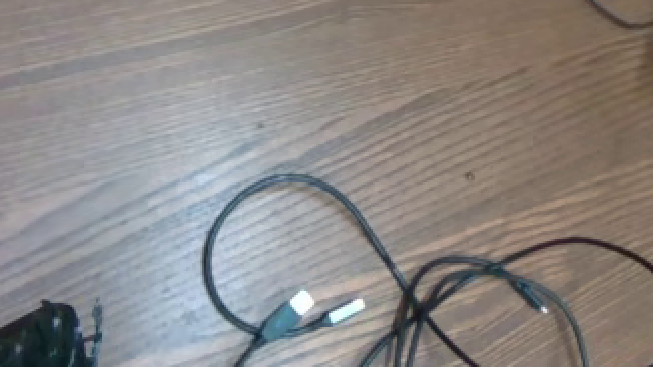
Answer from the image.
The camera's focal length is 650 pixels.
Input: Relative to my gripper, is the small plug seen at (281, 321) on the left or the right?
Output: Left
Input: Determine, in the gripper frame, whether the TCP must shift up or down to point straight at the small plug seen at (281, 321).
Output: Down
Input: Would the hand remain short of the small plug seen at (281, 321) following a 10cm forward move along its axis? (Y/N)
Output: Y
